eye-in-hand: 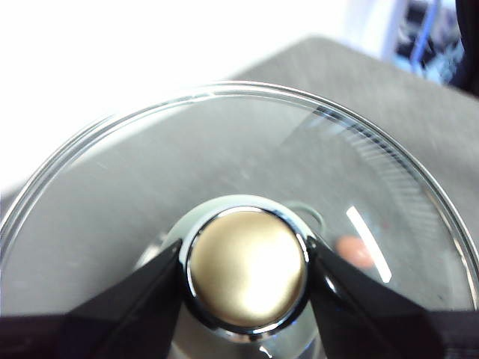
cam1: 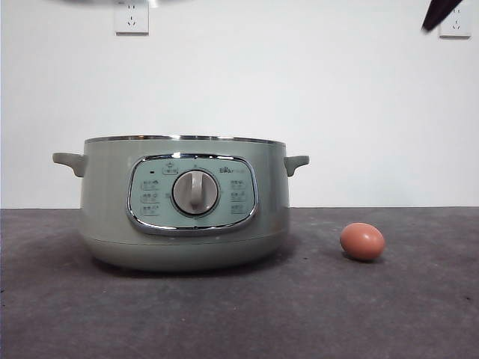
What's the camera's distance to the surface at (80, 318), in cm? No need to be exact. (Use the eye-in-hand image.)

6

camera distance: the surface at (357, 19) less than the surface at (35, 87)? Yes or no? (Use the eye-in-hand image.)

No

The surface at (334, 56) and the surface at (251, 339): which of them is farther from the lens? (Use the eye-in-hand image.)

surface at (334, 56)

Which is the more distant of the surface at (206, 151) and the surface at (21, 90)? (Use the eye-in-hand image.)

surface at (206, 151)

